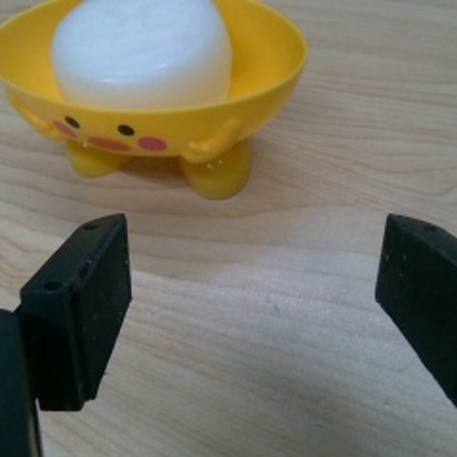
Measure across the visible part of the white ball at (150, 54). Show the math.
Actual span ~ 6.4 cm
Edge pixels: (52, 54), (231, 54)
Span in the image = 231 - 52 = 179 px
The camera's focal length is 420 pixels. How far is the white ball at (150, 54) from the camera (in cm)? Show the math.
Depth = focal length * actual span / span in the image = 420 * 6.4 / 179 = 15.0 cm
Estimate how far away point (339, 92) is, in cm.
20.6
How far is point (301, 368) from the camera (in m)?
0.14
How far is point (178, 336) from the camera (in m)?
0.15
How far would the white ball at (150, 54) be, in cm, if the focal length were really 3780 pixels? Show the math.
Depth = focal length * actual span / span in the image = 3780 * 6.4 / 179 = 135.2 cm
